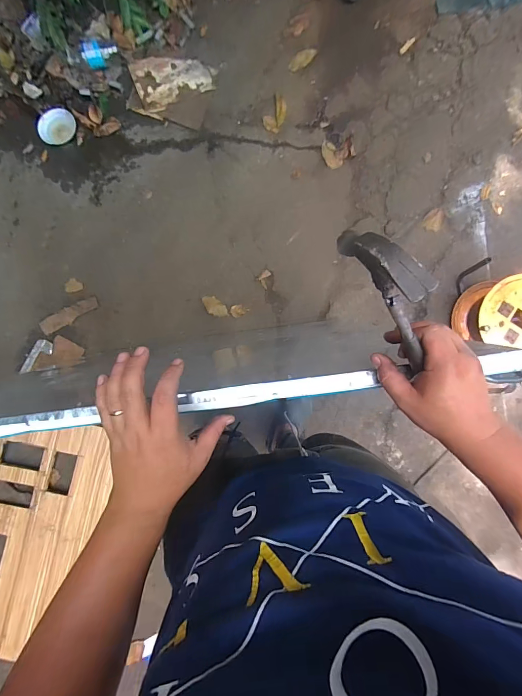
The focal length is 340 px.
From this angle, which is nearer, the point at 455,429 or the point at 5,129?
the point at 455,429

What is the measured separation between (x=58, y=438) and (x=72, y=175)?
3.332ft

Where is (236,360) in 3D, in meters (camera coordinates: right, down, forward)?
(-0.095, 0.046, 1.299)

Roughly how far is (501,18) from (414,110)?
50.8 cm

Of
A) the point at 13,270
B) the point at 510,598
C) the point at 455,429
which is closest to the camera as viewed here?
the point at 510,598

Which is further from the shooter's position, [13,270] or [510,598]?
[13,270]

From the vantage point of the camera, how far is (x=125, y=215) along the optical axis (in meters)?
1.32

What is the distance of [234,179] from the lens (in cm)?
133.3

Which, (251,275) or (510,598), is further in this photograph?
(251,275)

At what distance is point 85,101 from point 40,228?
20.48 inches

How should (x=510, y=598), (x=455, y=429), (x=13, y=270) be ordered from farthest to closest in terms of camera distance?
(x=13, y=270), (x=455, y=429), (x=510, y=598)

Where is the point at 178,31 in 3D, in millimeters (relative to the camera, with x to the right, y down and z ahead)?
(-326, -1252, 1336)

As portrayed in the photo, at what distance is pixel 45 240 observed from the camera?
1.32 m

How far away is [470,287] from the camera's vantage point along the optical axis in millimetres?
1249

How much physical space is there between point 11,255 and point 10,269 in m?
0.05

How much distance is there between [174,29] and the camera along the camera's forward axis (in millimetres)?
1334

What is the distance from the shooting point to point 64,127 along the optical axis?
130.1 centimetres

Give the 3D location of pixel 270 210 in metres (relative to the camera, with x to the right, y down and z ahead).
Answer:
(0.038, -0.541, 1.336)

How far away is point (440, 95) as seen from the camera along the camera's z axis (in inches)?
51.79

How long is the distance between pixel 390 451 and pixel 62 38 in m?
1.93

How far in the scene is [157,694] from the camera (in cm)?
17.4

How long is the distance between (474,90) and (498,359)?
3.423 feet

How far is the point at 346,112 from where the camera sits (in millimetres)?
1347
